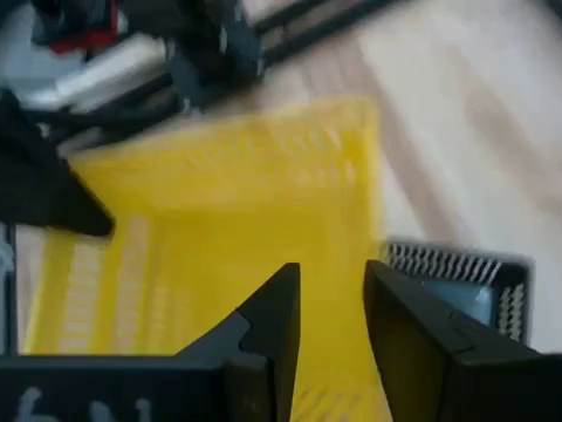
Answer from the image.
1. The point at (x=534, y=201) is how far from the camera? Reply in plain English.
Looks like 0.343 m.
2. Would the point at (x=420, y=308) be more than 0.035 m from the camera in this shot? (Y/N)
Y
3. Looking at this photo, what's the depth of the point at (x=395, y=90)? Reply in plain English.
I'd say 0.431 m.
